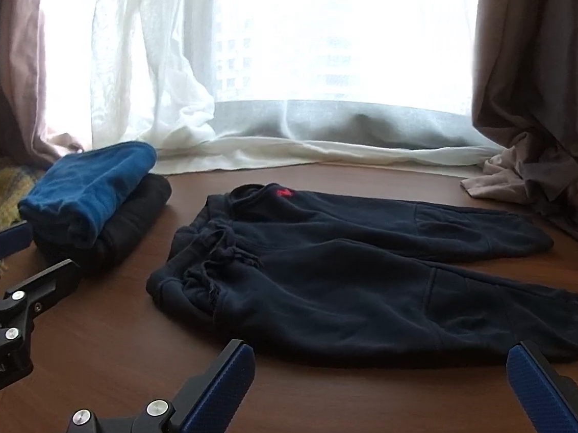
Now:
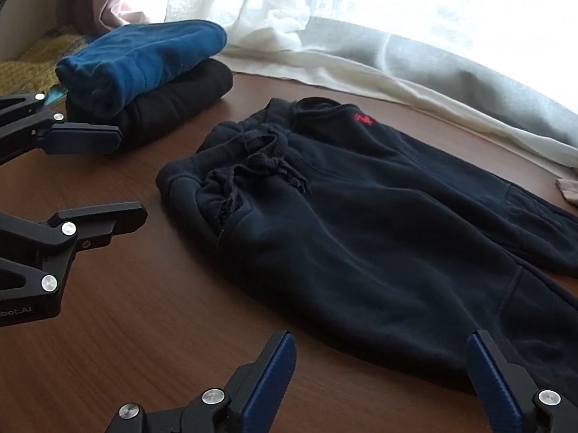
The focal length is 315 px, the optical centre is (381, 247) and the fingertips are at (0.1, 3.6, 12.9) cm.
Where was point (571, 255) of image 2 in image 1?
[480, 243]
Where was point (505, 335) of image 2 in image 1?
[432, 321]
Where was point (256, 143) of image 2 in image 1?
[211, 240]
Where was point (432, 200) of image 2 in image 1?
[352, 243]
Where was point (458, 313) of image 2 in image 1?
[391, 316]
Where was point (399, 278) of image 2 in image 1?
[343, 306]
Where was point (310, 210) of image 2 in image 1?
[267, 279]
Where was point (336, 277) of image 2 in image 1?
[300, 319]
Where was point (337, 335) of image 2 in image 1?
[311, 357]
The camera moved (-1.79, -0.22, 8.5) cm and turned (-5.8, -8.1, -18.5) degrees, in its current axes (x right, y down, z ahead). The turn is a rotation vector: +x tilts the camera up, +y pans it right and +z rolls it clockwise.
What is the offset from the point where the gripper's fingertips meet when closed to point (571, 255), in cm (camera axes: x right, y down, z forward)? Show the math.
Match in image 1: (480, 243)
Lens distortion: too large to triangulate
Depth by eye: about 29.7 cm
Right of the camera: about 20.7 cm
Down from the camera: about 0.9 cm
From the fingertips = (right, down, depth) - fingertips = (20.7, 0.9, 29.7) - (0.1, 3.6, 12.9) = (20.6, -2.7, 16.8) cm
Between the fingers? no
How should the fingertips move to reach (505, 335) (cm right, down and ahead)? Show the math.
Match in image 1: (432, 321)
Lens distortion: too large to triangulate
Depth by eye: about 19.9 cm
Right of the camera: about 8.6 cm
Down from the camera: about 6.1 cm
From the fingertips = (right, down, depth) - fingertips = (8.6, 6.1, 19.9) - (0.1, 3.6, 12.9) = (8.5, 2.5, 7.0) cm
Between the fingers? no
